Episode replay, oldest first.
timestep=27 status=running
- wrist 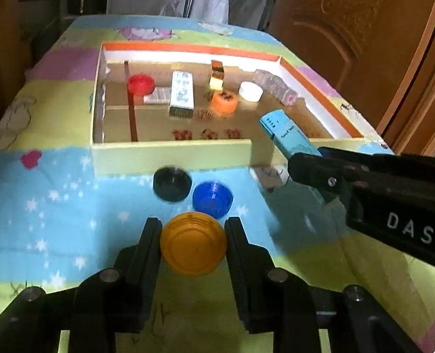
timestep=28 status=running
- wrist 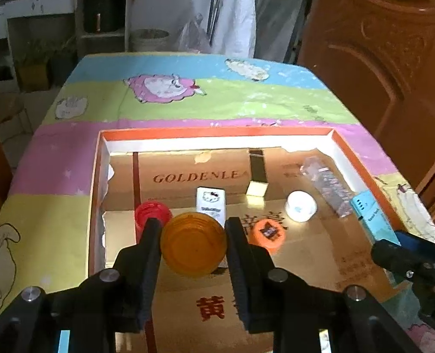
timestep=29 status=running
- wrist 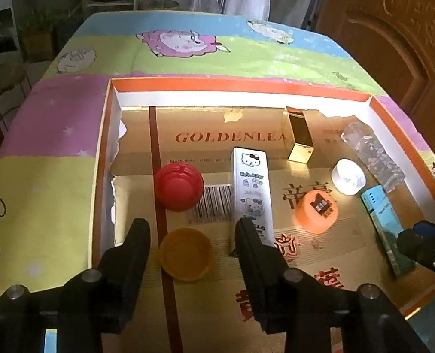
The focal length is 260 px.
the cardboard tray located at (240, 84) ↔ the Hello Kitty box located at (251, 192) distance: 12 cm
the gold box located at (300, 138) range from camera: 21 cm
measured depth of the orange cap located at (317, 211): 17 cm
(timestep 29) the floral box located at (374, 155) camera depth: 22 cm
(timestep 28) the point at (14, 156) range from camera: 105 cm
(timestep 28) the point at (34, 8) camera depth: 104 cm
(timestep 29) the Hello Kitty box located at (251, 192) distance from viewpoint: 17 cm
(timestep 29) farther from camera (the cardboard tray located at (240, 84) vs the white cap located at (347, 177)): the cardboard tray
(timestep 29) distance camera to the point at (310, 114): 27 cm
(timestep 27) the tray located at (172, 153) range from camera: 20 cm
